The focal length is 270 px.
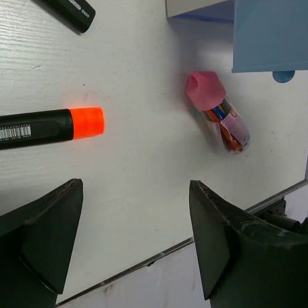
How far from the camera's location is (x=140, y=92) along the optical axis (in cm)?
29.0

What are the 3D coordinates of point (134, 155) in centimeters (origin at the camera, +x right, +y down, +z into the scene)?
(-2.3, 0.2, 29.8)

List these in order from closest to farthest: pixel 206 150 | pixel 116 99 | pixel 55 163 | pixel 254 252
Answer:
1. pixel 254 252
2. pixel 55 163
3. pixel 116 99
4. pixel 206 150

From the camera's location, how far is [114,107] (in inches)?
10.62

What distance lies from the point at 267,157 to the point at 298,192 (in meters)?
0.232

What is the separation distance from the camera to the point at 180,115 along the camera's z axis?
341 mm

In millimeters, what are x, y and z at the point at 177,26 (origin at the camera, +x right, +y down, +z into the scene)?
(27, -150, 312)

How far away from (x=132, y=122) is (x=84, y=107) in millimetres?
59

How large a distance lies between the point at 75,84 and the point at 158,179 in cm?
15.4

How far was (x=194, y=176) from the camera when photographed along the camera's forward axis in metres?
0.381

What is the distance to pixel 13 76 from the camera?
0.201 metres

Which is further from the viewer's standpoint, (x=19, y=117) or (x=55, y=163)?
(x=55, y=163)

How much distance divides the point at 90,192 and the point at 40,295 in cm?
17.9

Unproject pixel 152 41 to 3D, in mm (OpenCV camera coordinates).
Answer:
(-2, -123, 290)

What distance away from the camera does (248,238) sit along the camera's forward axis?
69 mm

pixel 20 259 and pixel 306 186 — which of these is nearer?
pixel 20 259

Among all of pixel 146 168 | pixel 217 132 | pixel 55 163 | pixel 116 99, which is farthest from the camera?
pixel 217 132

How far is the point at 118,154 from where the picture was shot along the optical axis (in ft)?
0.929

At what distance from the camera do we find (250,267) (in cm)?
6.4

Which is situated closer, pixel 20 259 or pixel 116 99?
pixel 20 259

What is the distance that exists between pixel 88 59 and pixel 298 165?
0.615 metres

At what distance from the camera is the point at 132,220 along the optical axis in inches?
12.25

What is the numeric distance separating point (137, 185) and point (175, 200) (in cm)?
7.6
